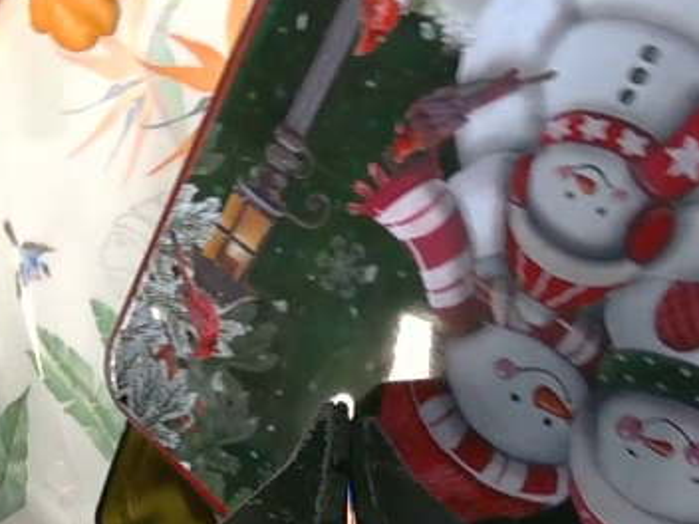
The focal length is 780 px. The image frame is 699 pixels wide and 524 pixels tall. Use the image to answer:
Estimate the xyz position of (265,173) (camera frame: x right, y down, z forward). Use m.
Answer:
(-0.017, -0.018, 0.163)

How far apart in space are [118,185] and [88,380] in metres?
0.080

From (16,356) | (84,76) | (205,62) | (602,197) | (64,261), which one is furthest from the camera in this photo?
(16,356)

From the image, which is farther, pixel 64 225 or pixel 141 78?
pixel 64 225

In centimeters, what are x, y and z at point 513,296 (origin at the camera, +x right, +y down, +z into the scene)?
(2.9, 0.6, 13.8)

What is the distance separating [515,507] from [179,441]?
0.082m

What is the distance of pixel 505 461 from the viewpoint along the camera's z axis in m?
0.142

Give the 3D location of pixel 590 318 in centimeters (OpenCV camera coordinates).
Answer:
(4.1, 1.0, 13.2)

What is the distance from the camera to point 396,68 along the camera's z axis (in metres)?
0.146

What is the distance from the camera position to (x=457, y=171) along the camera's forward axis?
0.141 metres

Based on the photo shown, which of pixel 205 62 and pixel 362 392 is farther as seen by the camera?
pixel 205 62

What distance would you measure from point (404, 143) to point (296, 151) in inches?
0.95

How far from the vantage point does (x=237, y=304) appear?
0.170 meters

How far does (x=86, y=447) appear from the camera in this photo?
30.9cm

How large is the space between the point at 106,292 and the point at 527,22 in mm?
199

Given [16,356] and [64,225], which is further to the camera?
[16,356]

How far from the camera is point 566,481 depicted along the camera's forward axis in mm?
137

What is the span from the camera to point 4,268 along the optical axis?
1.042 feet

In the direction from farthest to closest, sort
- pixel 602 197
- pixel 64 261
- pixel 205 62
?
pixel 64 261, pixel 205 62, pixel 602 197

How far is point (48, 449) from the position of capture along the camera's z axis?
1.064 ft

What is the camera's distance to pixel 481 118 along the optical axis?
0.452ft

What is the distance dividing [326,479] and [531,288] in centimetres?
5.4

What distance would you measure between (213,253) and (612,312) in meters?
0.086
